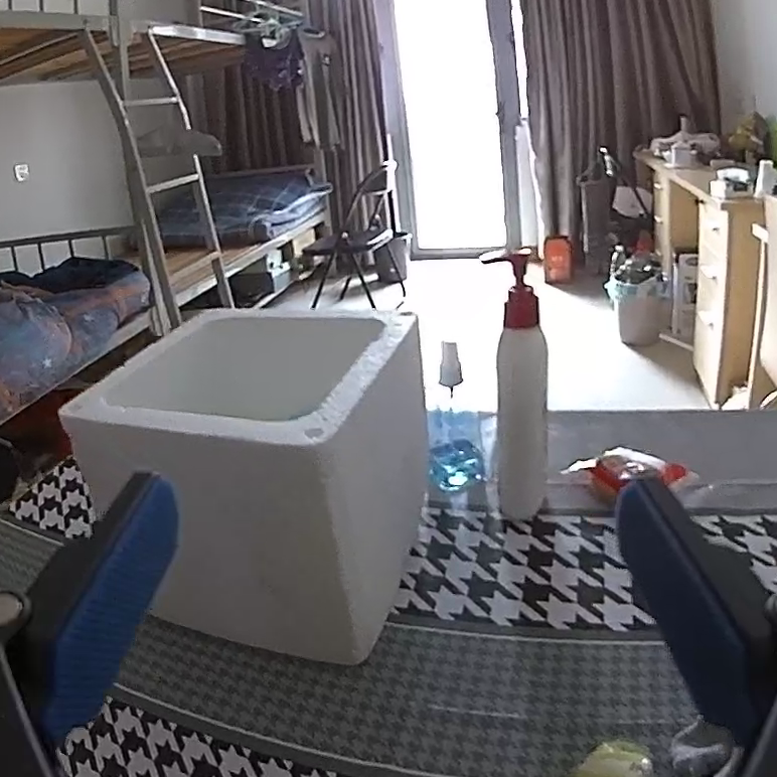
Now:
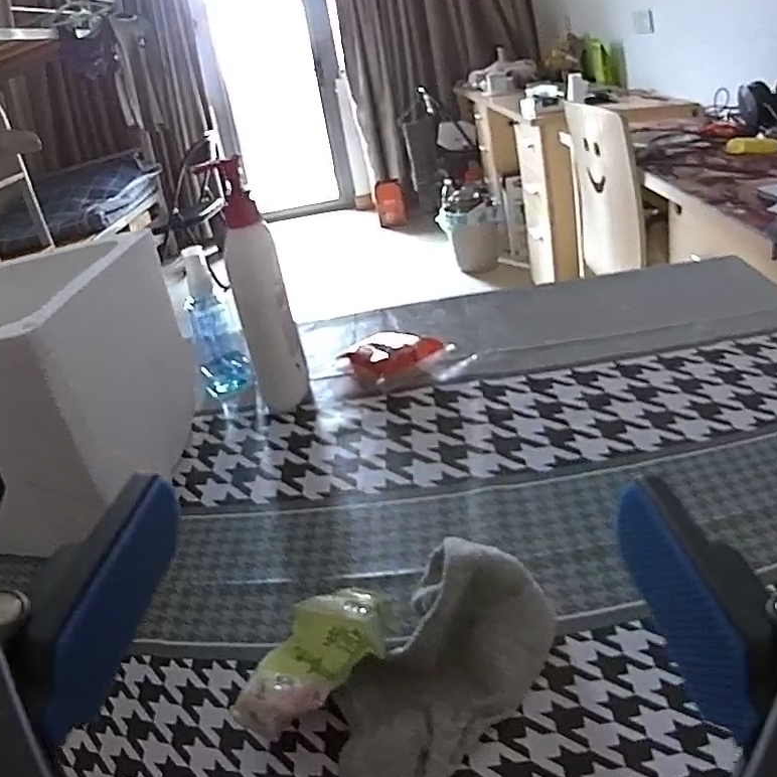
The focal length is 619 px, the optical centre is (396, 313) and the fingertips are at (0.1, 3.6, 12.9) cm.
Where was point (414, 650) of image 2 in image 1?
out of view
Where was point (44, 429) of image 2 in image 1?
[303, 538]
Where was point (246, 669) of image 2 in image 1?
out of view
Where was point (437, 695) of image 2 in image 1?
out of view
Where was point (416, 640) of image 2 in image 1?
out of view
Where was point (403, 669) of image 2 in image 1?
out of view
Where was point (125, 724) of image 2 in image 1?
out of view
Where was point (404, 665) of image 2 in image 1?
out of view
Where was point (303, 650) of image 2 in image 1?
out of view
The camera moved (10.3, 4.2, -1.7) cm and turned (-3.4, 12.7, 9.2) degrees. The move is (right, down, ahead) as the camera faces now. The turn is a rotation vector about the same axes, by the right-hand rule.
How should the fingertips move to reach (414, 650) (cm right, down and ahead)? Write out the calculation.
In image 1: out of view, so can't triangulate
Depth by eye ≈ 22.9 cm
Right of the camera ≈ 0.7 cm
Down from the camera ≈ 13.9 cm
Offset = (right, down, depth) − fingertips = (0.7, 13.9, 22.9) − (0.1, 3.6, 12.9) = (0.6, 10.3, 10.0) cm
Between the fingers? no
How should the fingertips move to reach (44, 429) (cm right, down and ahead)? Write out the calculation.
In image 1: (303, 538)
Lens distortion: too large to triangulate
Depth by eye ≈ 29.6 cm
Right of the camera ≈ -19.3 cm
Down from the camera ≈ 6.3 cm
Offset = (right, down, depth) − fingertips = (-19.3, 6.3, 29.6) − (0.1, 3.6, 12.9) = (-19.4, 2.7, 16.7) cm
Between the fingers? no
